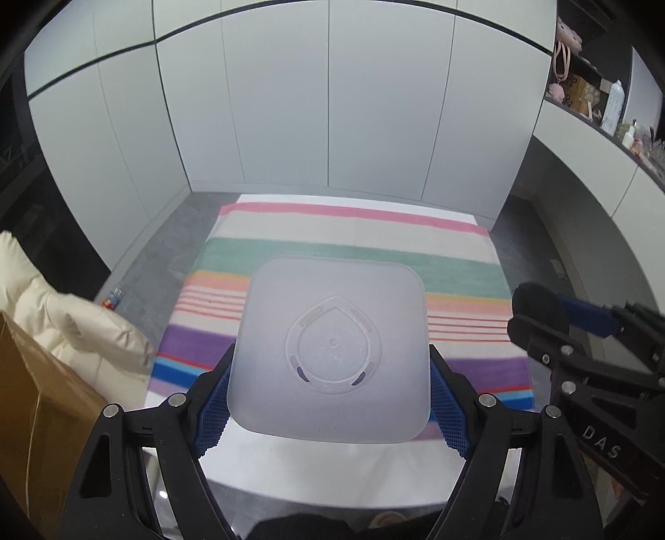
Which is farther out, point (496, 242) or point (297, 121)? Tell me briefly. Answer: Probably point (496, 242).
what depth is point (242, 142) at
Give it in cm. Answer in a sentence. Answer: It's about 109.2 centimeters away.
Tell me how far into the scene point (152, 381) sits, measured from the camera. Give it in cm. Answer in a sentence. Answer: It's about 27.8 centimeters away.
Judging by depth only, is point (160, 221) nearer to the viewer than point (290, 306)? Return a boolean. Answer: False
What's the z-distance of point (198, 229) from the camera, in cm? Tell me briefly. Answer: 116.9 centimeters or so.
Estimate how far point (290, 306) lies from point (242, 142) in the physical scene. Give it in cm. Answer in a sentence. Answer: My estimate is 128.7 centimeters.
Find the distance between point (152, 381) and point (297, 121). Give it in cm. Answer in a sentence. Answer: It comes to 110.1 centimeters.
what's the real distance point (198, 229) to point (496, 242)
Give it in cm. Tell me briefly. Answer: ~155.6 centimeters
